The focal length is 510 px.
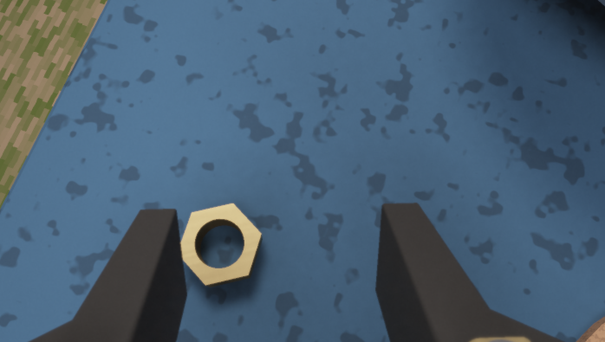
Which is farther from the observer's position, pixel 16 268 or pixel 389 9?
pixel 389 9

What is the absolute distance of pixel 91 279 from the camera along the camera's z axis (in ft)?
0.447

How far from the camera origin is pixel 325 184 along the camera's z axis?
0.481ft

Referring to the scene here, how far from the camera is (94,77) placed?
0.153 meters

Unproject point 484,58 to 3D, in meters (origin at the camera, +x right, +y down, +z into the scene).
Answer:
(0.057, -0.035, 0.160)

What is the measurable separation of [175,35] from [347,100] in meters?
0.057

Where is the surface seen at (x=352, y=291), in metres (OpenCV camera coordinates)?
(0.014, 0.033, 0.139)

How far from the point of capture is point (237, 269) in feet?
0.422

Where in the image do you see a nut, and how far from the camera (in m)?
[202,229], 0.133 m

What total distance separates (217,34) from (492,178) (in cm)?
9.4

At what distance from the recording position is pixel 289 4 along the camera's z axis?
163mm

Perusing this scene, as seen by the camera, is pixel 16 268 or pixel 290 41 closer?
pixel 16 268

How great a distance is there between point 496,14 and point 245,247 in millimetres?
109

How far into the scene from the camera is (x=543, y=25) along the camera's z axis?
0.540 feet

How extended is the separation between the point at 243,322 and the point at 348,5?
103 millimetres

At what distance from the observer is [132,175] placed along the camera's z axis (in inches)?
5.70

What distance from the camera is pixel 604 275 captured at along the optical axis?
0.470 ft
